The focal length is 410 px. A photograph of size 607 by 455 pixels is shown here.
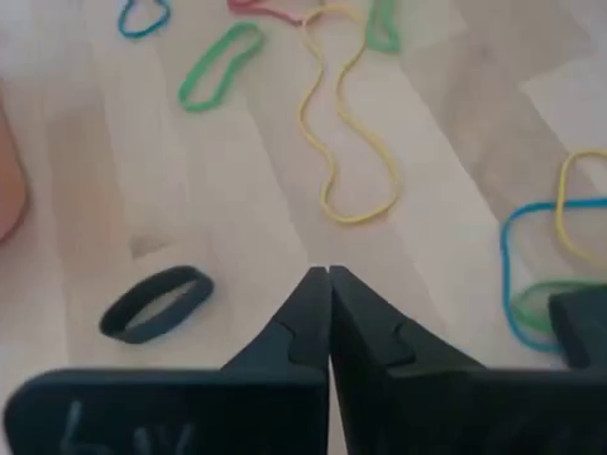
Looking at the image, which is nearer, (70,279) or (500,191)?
(500,191)

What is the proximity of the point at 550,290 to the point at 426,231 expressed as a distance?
5.8 centimetres

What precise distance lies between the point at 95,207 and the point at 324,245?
5.70 inches

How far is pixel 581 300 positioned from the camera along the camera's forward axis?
0.538 feet

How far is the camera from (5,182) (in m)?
0.247

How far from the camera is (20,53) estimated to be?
318 mm

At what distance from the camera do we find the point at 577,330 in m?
0.161

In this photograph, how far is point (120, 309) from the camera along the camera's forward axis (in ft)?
0.668

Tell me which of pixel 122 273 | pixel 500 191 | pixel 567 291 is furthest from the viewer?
pixel 122 273

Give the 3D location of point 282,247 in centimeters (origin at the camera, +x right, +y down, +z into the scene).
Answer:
(-1.1, 1.0, 21.7)

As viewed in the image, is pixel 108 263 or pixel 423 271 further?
pixel 108 263

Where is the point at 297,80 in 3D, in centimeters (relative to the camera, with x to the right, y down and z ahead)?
(-0.4, -9.1, 25.6)

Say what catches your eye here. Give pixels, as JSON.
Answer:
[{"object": "black band", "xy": [156, 303]}]

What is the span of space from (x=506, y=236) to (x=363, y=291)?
0.433 ft

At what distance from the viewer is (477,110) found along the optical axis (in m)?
0.226

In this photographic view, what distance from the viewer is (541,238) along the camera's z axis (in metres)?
0.195

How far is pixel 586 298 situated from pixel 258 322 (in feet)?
0.457

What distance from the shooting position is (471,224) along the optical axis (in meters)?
0.204
